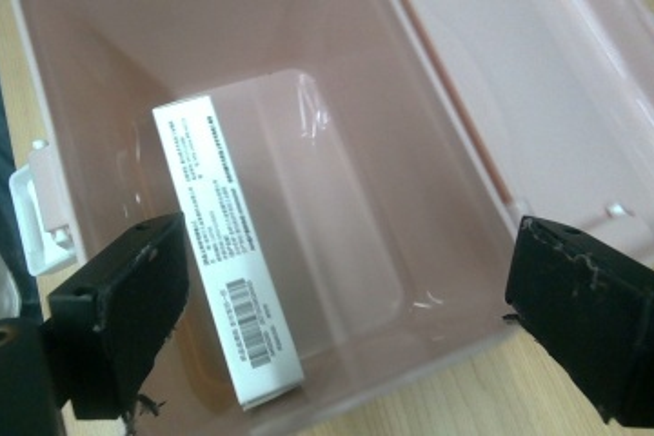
Of the white latch and the hinged lid, which one is farther from the camera? Use a full sentence. Of the hinged lid and the white latch, the one farther from the camera is the hinged lid.
So how long's the white carton? Use a full sentence. The overall length of the white carton works out to 14.1 centimetres.
Looking at the white carton, how wide is it? Tell me briefly. The width of the white carton is 2.7 centimetres.
At what distance from the camera does the open pink box appear? Use a full sentence. From the lens, the open pink box is about 16.3 centimetres away.
Give the depth of the white carton relative to the camera. Use a full sentence. From the viewpoint of this photo, the white carton is 17.1 centimetres away.
